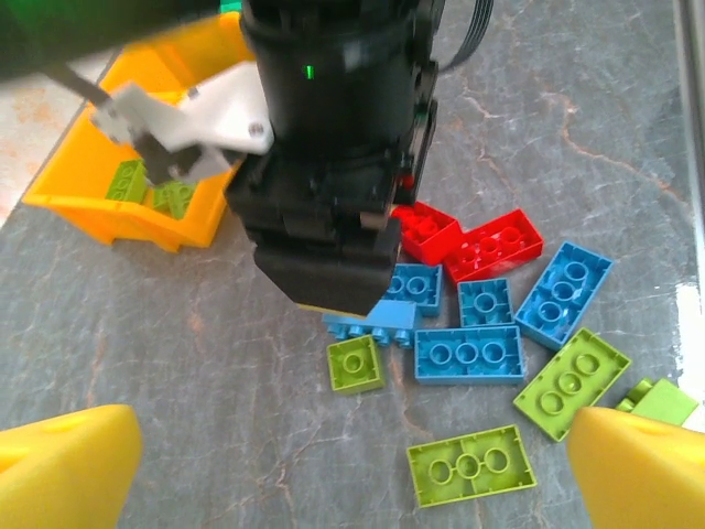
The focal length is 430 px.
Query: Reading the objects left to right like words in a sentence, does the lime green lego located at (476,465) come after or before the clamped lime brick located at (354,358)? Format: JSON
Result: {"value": "after"}
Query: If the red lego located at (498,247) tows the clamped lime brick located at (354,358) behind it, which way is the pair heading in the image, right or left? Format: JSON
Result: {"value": "right"}
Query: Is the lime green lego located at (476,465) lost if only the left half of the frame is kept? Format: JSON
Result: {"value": "yes"}
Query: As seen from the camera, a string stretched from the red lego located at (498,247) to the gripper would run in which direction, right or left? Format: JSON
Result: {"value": "left"}
